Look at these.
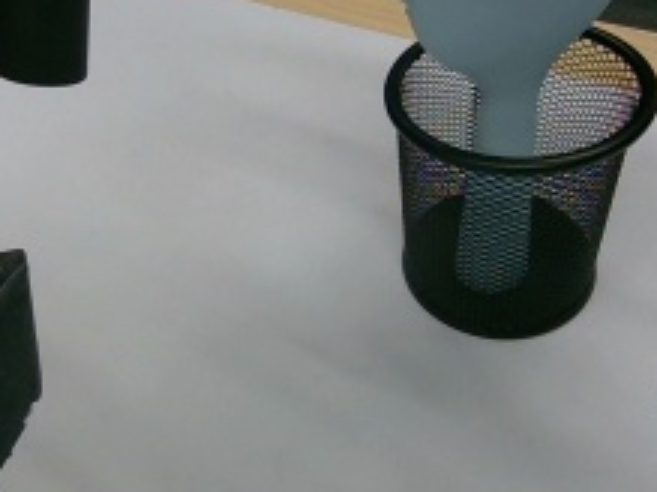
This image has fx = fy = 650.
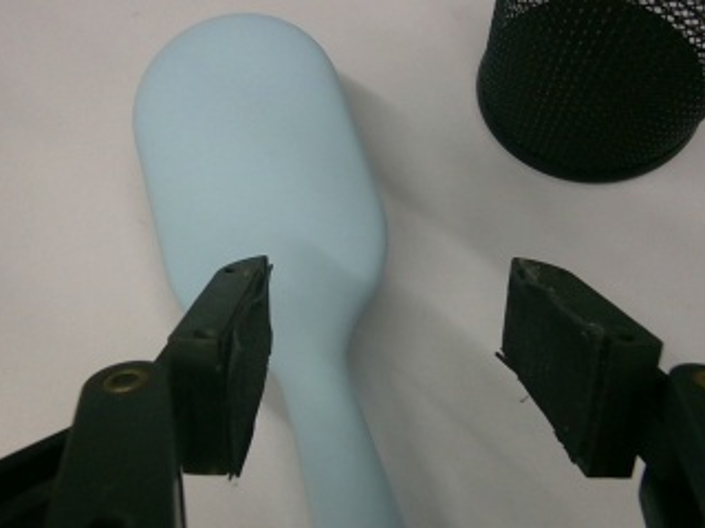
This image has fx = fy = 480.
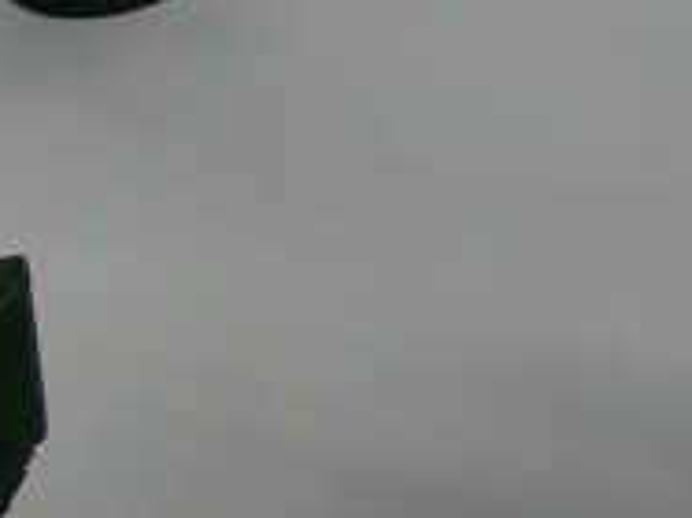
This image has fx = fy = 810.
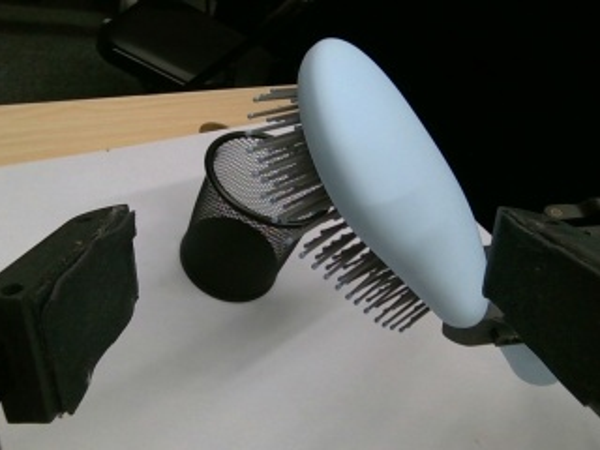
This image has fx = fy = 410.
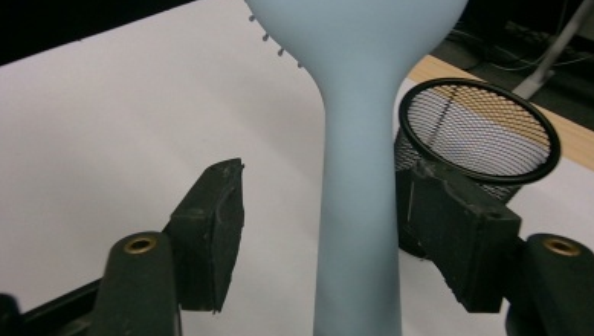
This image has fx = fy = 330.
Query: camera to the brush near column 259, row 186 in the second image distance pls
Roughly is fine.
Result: Approx. 15 centimetres
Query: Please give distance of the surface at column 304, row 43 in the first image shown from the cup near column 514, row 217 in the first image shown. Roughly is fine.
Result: Approx. 26 centimetres
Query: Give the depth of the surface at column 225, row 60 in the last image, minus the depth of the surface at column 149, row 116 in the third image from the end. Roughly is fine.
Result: 17 centimetres
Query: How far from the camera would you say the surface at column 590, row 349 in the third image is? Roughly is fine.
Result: Approx. 17 centimetres
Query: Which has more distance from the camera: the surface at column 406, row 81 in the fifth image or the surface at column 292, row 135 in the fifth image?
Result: The surface at column 406, row 81 in the fifth image
